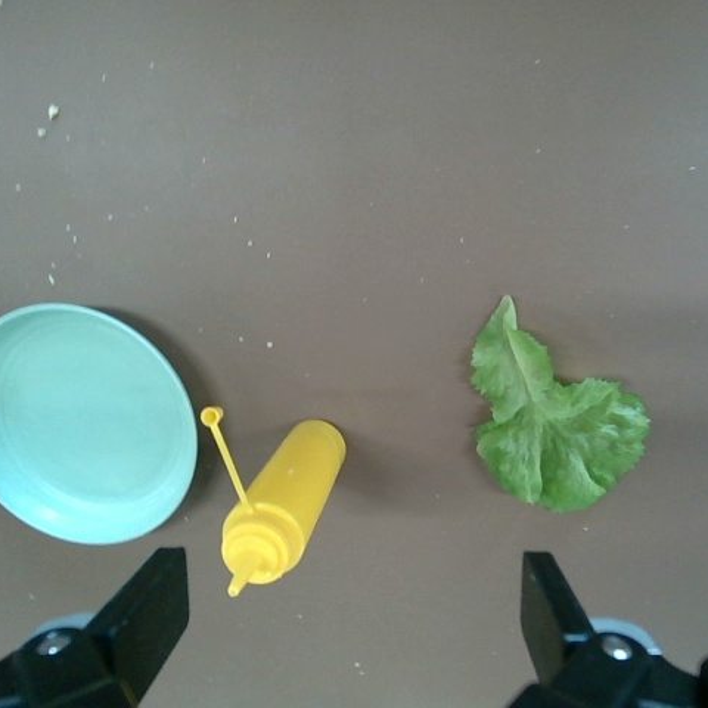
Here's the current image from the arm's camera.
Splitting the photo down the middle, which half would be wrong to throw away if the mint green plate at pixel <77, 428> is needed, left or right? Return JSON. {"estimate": "left"}
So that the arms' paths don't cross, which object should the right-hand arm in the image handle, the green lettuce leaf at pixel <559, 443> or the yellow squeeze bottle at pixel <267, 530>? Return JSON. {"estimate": "the green lettuce leaf"}
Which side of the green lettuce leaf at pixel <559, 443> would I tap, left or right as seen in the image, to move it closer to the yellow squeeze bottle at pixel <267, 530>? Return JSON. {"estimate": "right"}
